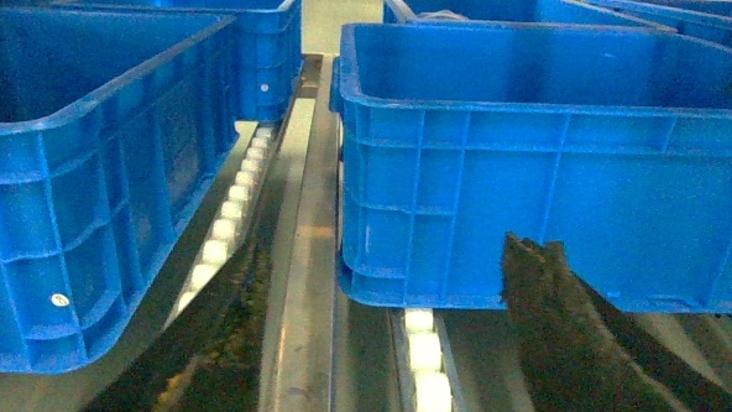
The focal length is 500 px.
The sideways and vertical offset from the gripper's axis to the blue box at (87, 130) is 6.3 in left and 2.8 in down.
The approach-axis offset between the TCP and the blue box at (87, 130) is 7.1 in.
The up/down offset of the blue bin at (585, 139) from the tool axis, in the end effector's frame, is 3.5 in down.
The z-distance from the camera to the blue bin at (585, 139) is 12.6 in.
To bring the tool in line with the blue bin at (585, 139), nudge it right.
